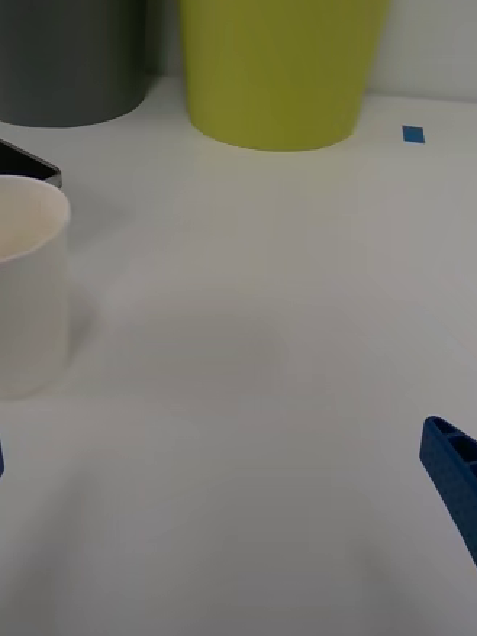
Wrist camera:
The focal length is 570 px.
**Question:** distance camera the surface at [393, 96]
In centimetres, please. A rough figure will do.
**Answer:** The surface at [393, 96] sits about 59 cm away.

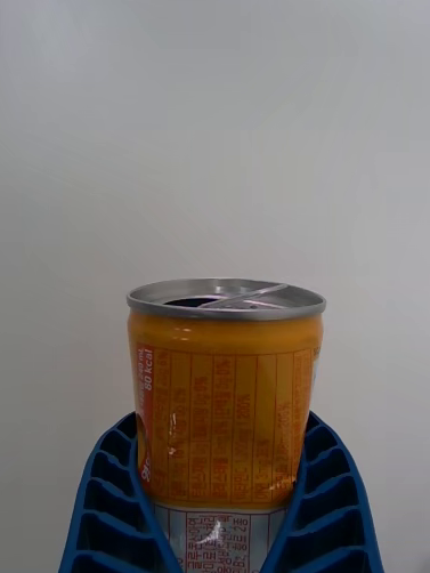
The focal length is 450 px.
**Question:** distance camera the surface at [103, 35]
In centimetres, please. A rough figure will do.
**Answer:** The surface at [103, 35] sits about 22 cm away.

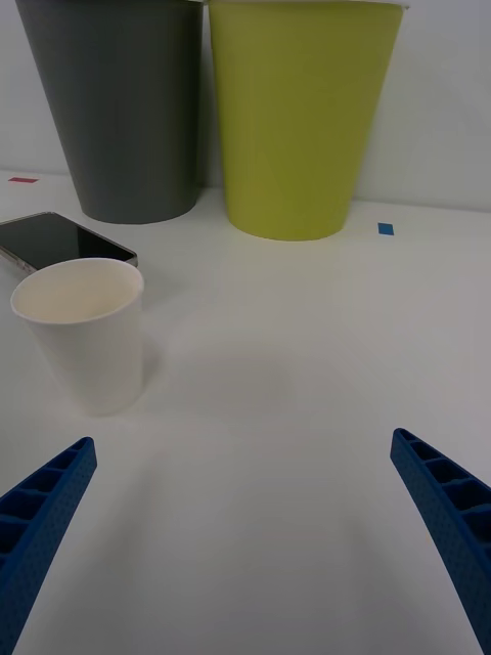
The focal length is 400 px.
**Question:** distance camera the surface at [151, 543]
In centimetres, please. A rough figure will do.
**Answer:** The surface at [151, 543] sits about 20 cm away.

